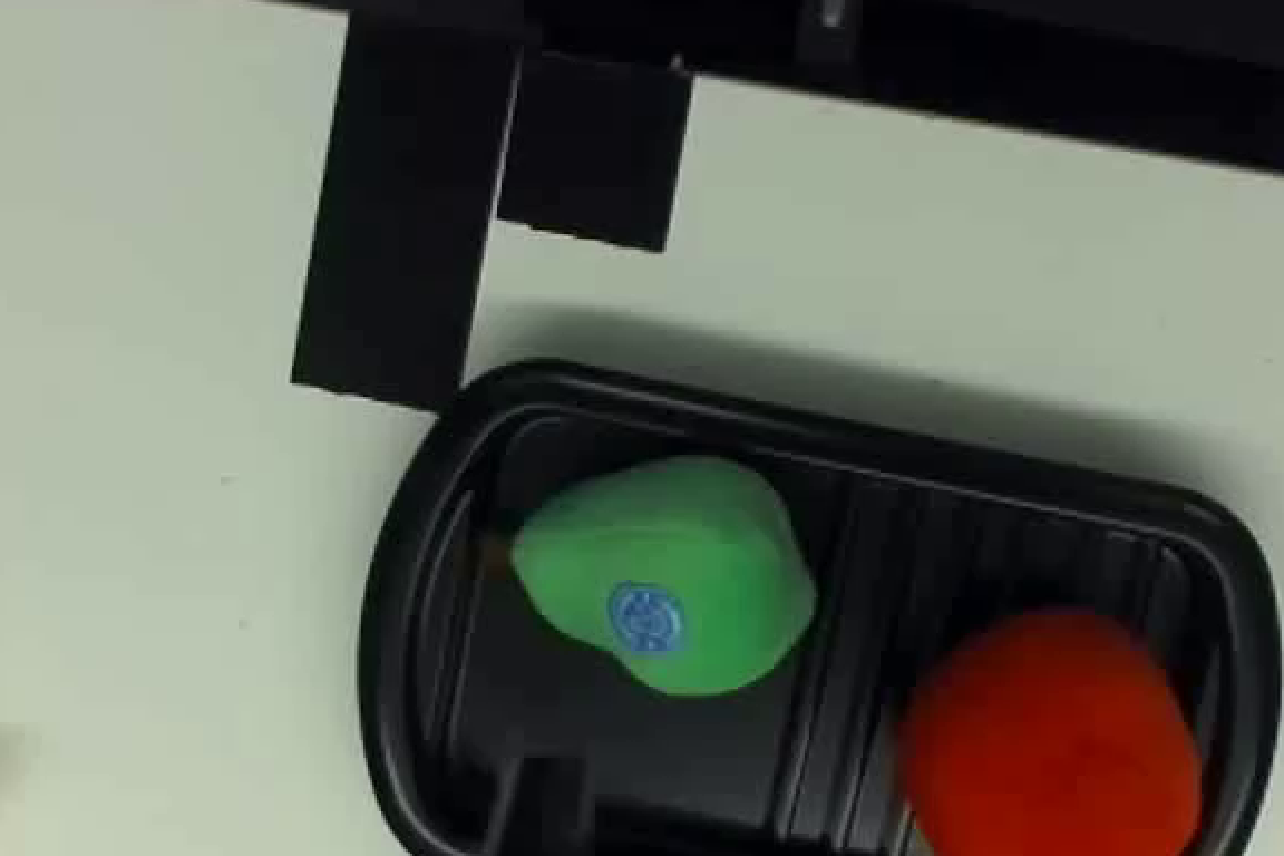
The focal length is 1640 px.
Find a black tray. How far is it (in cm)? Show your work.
Location: (765, 850)
Endpoints: (366, 593), (1265, 779)
Size in the image = sqrt((1265 - 366)**2 + (779 - 593)**2) = 918 px
Real size ~ 25.8 cm
Depth = focal length * real size / size in the image = 1640 * 25.8 / 918 = 46.1 cm
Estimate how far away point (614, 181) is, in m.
0.470
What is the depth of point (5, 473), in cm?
49.2
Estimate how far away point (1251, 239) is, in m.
0.464
